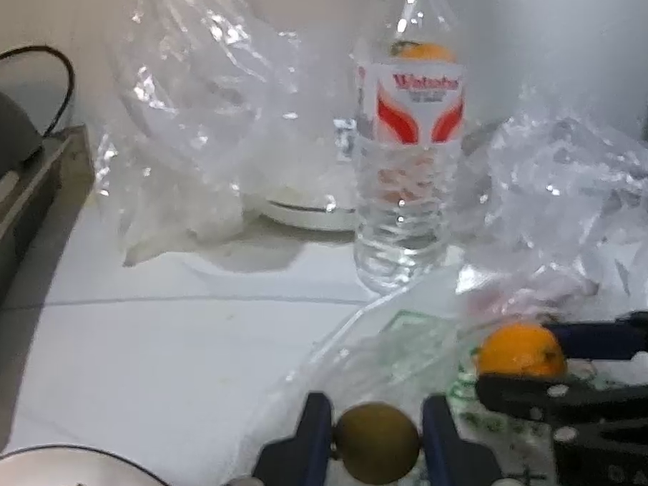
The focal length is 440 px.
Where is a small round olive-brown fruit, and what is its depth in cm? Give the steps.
Pixel: (377, 444)
Opposite edges: (346, 472), (404, 413)
Size in pixels = √((404 − 346)² + (472 − 413)²) = 83 px
Real size ≈ 2.3 cm
Distance = focal length × real size / size in pixels = 440 × 2.3 / 83 = 12.2 cm
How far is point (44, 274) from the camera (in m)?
0.307
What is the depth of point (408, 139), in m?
0.236
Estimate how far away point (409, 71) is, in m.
0.213
